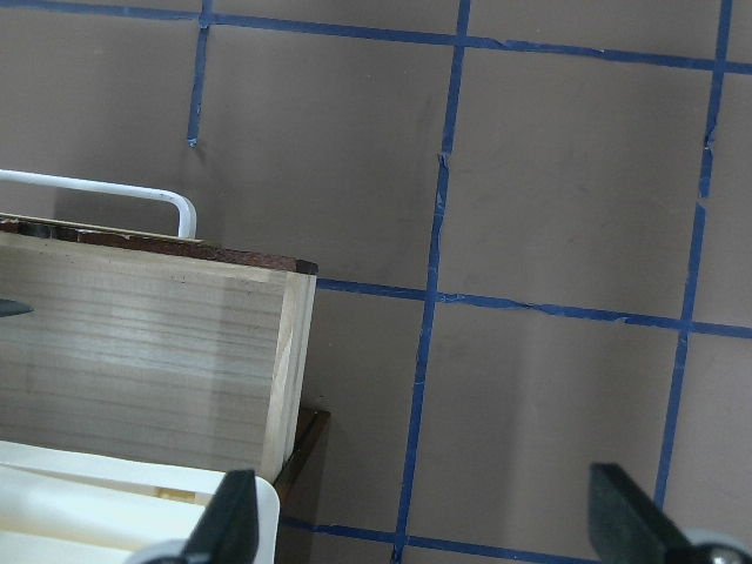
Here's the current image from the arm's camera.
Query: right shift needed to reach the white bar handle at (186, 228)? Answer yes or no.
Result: no
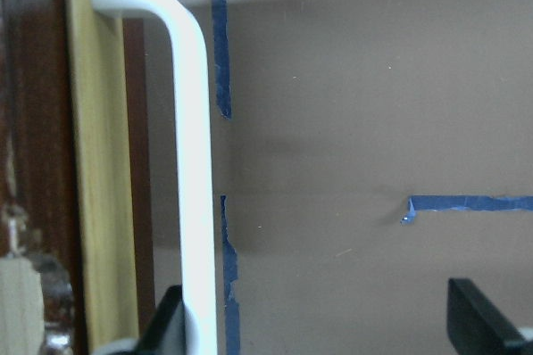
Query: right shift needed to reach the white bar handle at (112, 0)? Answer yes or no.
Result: no
